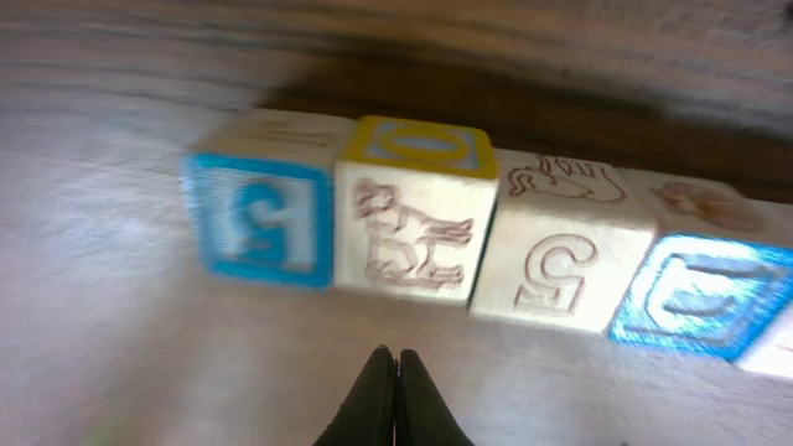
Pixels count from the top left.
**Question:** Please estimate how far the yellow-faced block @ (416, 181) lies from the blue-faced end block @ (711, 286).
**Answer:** 0.06 m

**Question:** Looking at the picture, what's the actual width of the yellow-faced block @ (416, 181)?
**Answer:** 0.03 m

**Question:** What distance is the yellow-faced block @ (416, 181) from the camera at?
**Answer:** 0.07 m

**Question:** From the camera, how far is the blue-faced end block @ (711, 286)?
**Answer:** 0.08 m

